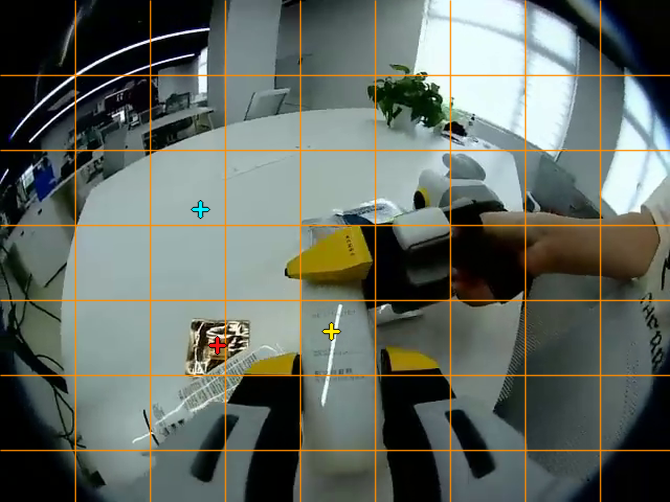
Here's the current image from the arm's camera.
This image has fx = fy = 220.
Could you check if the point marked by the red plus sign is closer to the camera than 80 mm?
Nope
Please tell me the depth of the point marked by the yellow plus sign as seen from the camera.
103 mm
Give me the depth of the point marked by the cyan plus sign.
328 mm
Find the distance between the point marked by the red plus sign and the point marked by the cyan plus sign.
257 mm
